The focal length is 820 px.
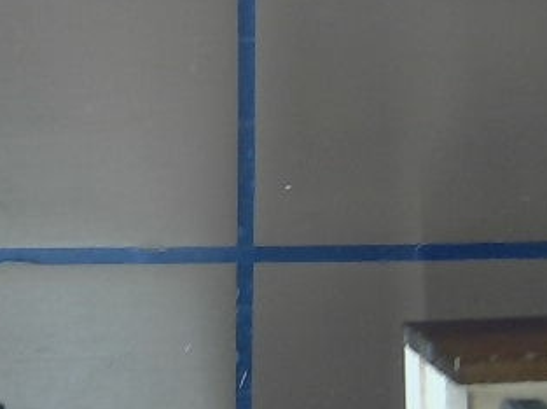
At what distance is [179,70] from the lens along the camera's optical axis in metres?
0.458

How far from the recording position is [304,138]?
46.7 cm

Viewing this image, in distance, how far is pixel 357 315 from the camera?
0.478 meters

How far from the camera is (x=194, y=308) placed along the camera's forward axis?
1.545ft

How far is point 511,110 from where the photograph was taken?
0.474 metres

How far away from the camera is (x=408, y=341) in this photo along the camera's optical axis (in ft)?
1.190

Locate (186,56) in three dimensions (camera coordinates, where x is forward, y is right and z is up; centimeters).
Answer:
(45.7, -4.9, 8.3)

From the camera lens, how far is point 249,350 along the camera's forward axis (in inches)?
18.72

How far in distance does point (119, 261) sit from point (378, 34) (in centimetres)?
19.4

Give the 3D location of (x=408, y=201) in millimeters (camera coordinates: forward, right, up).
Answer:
(475, 76, 1)

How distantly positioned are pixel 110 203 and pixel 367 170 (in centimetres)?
14.7

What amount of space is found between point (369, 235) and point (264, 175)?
0.227 ft

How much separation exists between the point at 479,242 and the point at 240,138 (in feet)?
0.488

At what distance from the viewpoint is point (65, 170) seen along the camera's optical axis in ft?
1.502

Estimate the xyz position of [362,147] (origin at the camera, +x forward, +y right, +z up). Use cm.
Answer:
(47.0, 5.0, 3.2)

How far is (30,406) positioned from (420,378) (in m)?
0.242

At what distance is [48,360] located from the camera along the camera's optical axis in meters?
0.467

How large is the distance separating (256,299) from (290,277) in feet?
0.079
